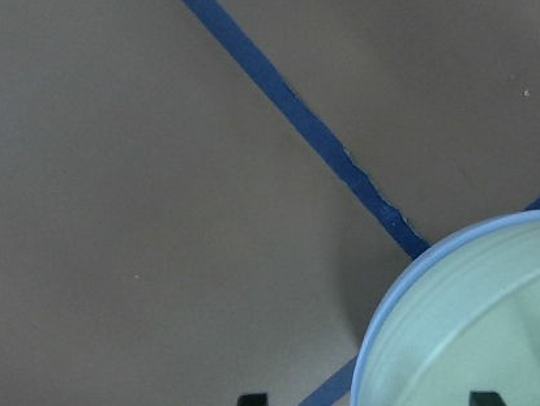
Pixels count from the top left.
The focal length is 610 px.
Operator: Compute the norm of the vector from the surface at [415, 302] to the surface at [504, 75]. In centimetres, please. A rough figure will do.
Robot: 11
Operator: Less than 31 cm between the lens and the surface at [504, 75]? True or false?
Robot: True
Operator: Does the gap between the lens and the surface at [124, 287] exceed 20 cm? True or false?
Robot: True
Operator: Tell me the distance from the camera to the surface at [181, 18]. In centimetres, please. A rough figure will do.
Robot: 24
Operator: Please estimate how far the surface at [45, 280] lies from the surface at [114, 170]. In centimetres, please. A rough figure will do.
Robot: 6
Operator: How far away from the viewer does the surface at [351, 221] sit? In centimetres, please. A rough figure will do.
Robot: 25
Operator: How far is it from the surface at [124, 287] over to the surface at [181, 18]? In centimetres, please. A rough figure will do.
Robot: 11
